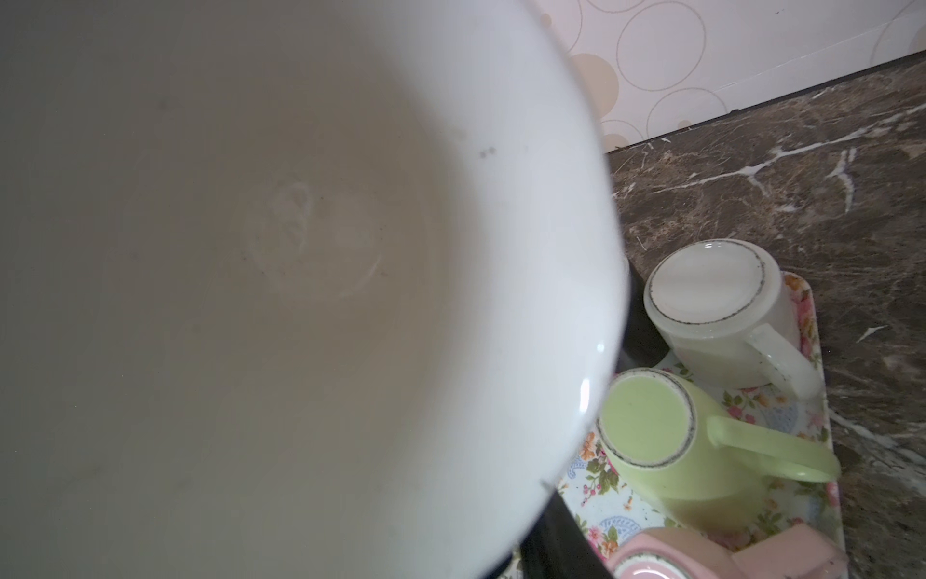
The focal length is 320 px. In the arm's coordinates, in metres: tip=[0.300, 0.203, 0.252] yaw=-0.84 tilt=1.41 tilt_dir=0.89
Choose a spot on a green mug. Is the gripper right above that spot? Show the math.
Green mug: pixel (652, 440)
Going straight down, the gripper lands at: (644, 564)
Gap right in the image ~ 0.024 m
Gap up in the image ~ 0.051 m
Image right, in the arm's axes = (cos(yaw), sin(yaw)) = (cos(-0.84), sin(-0.84)) = (0.667, -0.745)
Image up, in the arm's axes = (-sin(yaw), cos(yaw)) = (0.745, 0.667)
Move = gap right * image right + gap up * image up = 0.024 * (0.667, -0.745) + 0.051 * (0.745, 0.667) = (0.054, 0.016) m
Goal = tip + move = (0.300, 0.203) + (0.054, 0.016) = (0.354, 0.219) m
Length of the move = sqrt(0.054**2 + 0.016**2) = 0.056 m
Lined up (within 0.02 m)? 0.056 >= 0.02, so no
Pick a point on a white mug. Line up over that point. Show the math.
White mug: pixel (722, 322)
Going straight down, the gripper lands at: (644, 564)
Gap right in the image ~ 0.090 m
Gap up in the image ~ 0.111 m
Image right, in the arm's axes = (cos(yaw), sin(yaw)) = (cos(-0.84), sin(-0.84)) = (0.667, -0.745)
Image up, in the arm's axes = (-sin(yaw), cos(yaw)) = (0.745, 0.667)
Move = gap right * image right + gap up * image up = 0.090 * (0.667, -0.745) + 0.111 * (0.745, 0.667) = (0.143, 0.007) m
Goal = tip + move = (0.300, 0.203) + (0.143, 0.007) = (0.443, 0.210) m
Length of the move = sqrt(0.143**2 + 0.007**2) = 0.143 m
Lined up before the move (within 0.02 m)? 0.143 >= 0.02, so no
